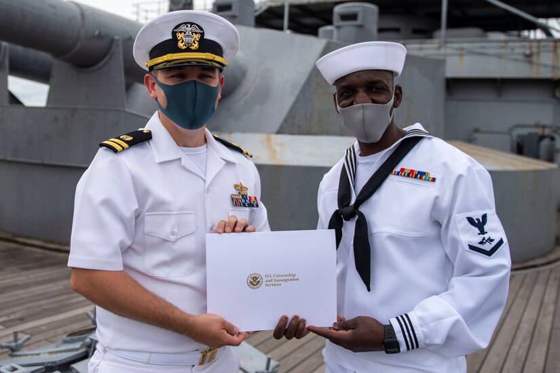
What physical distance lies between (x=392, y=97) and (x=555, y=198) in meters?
6.34

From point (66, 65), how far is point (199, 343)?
5.03 m

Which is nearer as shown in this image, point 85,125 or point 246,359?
point 246,359

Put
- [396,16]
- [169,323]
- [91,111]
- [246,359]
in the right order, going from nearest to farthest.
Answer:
1. [169,323]
2. [246,359]
3. [91,111]
4. [396,16]

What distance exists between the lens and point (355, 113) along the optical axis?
1521 millimetres

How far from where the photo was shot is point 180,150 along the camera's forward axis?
146 centimetres

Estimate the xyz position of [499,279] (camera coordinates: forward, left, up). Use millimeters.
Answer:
(1363, -620, -264)

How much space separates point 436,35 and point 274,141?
7403 mm

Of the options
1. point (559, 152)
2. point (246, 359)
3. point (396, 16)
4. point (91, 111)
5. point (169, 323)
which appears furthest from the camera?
point (396, 16)

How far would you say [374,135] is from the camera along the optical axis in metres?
1.56

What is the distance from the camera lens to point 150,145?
143cm

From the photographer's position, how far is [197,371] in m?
1.40

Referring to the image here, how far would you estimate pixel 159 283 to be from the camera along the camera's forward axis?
1.36m

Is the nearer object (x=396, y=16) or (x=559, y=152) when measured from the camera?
(x=559, y=152)

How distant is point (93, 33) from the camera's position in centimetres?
477

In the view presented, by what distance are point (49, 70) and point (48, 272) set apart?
4.16 m

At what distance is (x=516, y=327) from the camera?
3867mm

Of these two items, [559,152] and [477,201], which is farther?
[559,152]

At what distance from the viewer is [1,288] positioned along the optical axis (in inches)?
168

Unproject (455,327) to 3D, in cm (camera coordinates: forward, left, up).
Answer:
(135, -49, -40)

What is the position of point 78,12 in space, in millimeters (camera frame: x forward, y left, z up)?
(4574, 1912, 1651)

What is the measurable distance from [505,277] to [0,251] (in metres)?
5.64

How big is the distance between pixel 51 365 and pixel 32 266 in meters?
3.25
